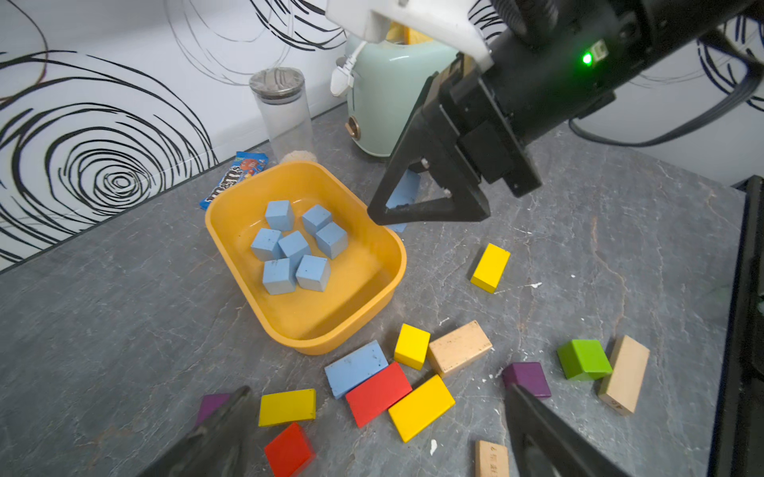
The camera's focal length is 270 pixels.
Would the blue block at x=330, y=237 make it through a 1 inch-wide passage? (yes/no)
No
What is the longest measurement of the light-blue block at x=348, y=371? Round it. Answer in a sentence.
I'd say 2 inches.
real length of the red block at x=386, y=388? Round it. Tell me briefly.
Approximately 2 inches.
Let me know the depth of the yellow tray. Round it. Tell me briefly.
Looks like 12 inches.
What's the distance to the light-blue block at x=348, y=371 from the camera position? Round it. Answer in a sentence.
It's roughly 11 inches from the lens.
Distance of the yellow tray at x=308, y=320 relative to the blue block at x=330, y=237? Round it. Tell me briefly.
Estimated: 4 inches.
